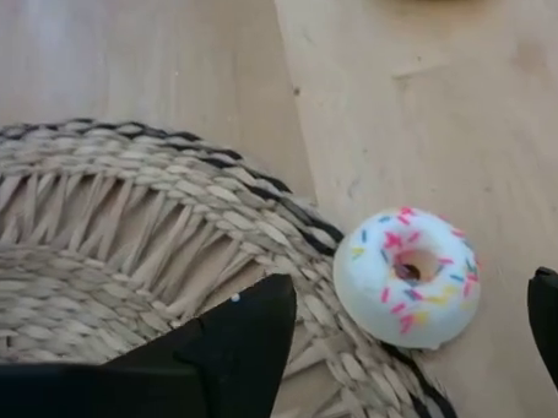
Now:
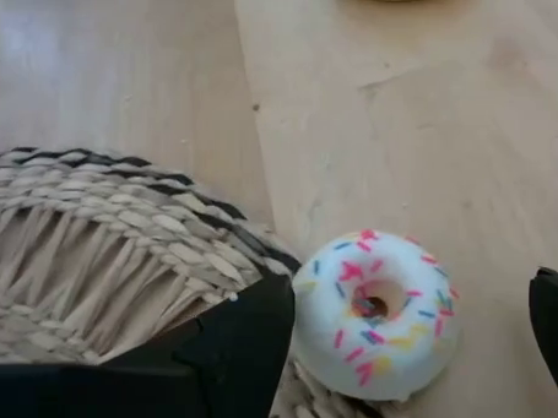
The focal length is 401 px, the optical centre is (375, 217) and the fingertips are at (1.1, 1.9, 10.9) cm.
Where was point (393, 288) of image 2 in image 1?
[427, 256]
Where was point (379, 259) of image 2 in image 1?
[416, 231]
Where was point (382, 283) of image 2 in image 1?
[417, 252]
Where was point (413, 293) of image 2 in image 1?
[445, 260]
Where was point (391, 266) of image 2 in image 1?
[426, 238]
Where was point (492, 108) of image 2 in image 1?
[513, 103]
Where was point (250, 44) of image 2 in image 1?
[289, 32]
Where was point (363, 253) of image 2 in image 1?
[403, 225]
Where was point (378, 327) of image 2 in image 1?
[417, 287]
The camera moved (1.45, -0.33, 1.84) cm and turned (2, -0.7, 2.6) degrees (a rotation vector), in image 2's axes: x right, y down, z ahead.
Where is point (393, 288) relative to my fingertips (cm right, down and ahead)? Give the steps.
In image 1: (427, 256)
Lens distortion: small
Without the rotation = (427, 256) rotated by (-2, 0.7, -2.6) degrees = (434, 268)
Disparity in x = 434 − 393 = 41 px
Pixels from centre = 434 − 375 = 59 px
Depth = (focal length × move right − pixels from centre × move ahead) ÷ disparity = (401 × 1.45 − 59 × 1.84) ÷ 41 = (581.45 − 108.56) ÷ 41 = 472.89 ÷ 41 = 11.5 cm
Right of the camera = (x − centre x) × depth ÷ focal length = (393 − 375) × 11.5 ÷ 401 = 0.5 cm
Down from the camera = (y − centre y) × depth ÷ focal length = (288 − 217) × 11.5 ÷ 401 = 2.0 cm
Offset = (right, down, depth) − fingertips = (0.5, 2.0, 11.5) − (1.1, 1.9, 10.9) = (-0.6, 0.1, 0.6) cm
Between the fingers? yes
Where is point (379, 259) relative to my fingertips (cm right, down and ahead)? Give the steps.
In image 1: (416, 231)
Lens distortion: small
Without the rotation = (416, 231) rotated by (-2, 0.7, -2.6) degrees = (422, 243)
Disparity in x = 422 − 379 = 43 px
Pixels from centre = 422 − 375 = 47 px
Depth = (focal length × move right − pixels from centre × move ahead) ÷ disparity = (401 × 1.45 − 47 × 1.84) ÷ 43 = (581.45 − 86.48) ÷ 43 = 494.97 ÷ 43 = 11.5 cm
Right of the camera = (x − centre x) × depth ÷ focal length = (379 − 375) × 11.5 ÷ 401 = 0.1 cm
Down from the camera = (y − centre y) × depth ÷ focal length = (259 − 217) × 11.5 ÷ 401 = 1.2 cm
Offset = (right, down, depth) − fingertips = (0.1, 1.2, 11.5) − (1.1, 1.9, 10.9) = (-1.0, -0.7, 0.6) cm
Between the fingers? maybe
